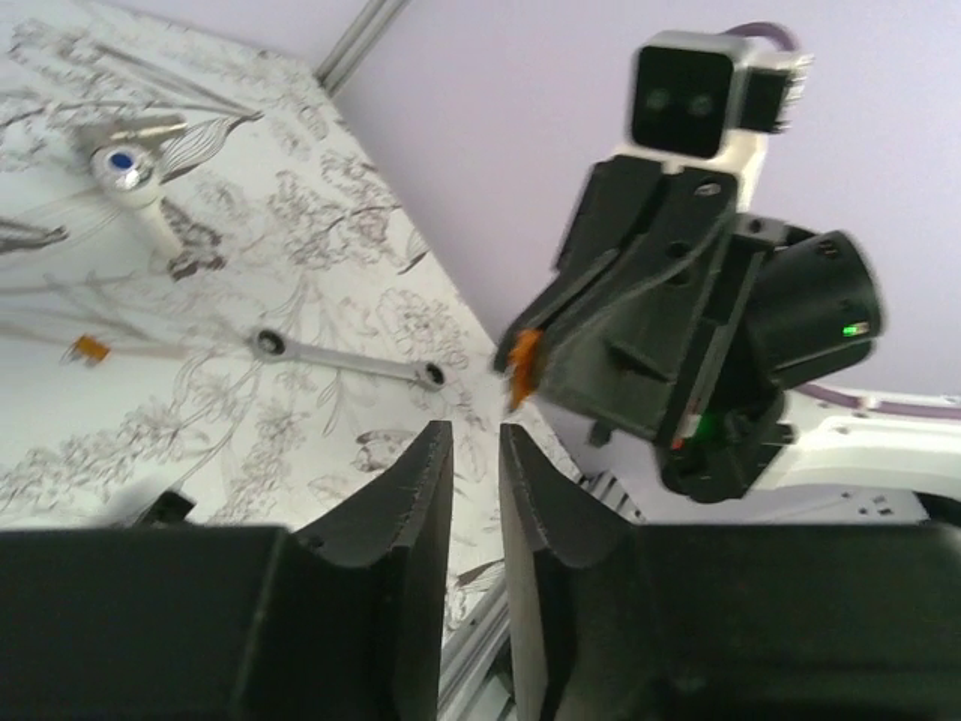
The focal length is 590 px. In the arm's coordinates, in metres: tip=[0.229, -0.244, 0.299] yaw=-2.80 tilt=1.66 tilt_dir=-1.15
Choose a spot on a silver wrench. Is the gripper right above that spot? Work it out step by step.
Silver wrench: at (272, 346)
Going straight down, the gripper lands at: (70, 703)
Offset right in the picture ~ 0.029 m
Offset up in the picture ~ 0.289 m
Picture right, in the arm's axes = (cos(yaw), sin(yaw)) = (cos(-2.80), sin(-2.80)) = (-0.942, -0.335)
Picture up, in the arm's axes = (-sin(yaw), cos(yaw)) = (0.335, -0.942)
Move = offset right * picture right + offset up * picture up = 0.029 * (-0.942, -0.335) + 0.289 * (0.335, -0.942) = (0.069, -0.282) m
New position = tip + move = (0.229, -0.244) + (0.069, -0.282) = (0.298, -0.526) m
Distance to move = sqrt(0.069**2 + (-0.282)**2) = 0.290 m
Lined up (within 0.02 m)? 0.290 >= 0.02, so no
